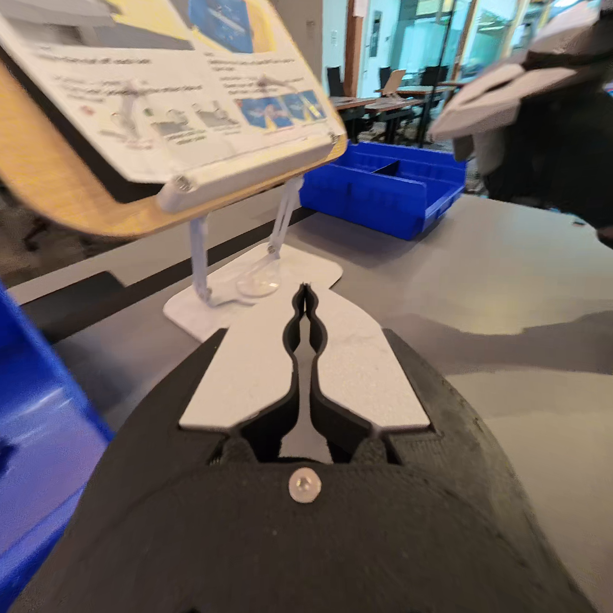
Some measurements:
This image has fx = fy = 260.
camera distance difference the grey table at (481, 265) vs the point at (382, 583)	14.5 inches.
the point at (176, 200) → the grey table at (481, 265) length	16.9 inches.
Distance (the point at (453, 261), the blue bin at (381, 199))	6.3 inches.
closer one (the white stand at (199, 315), the blue bin at (381, 199))	The white stand.
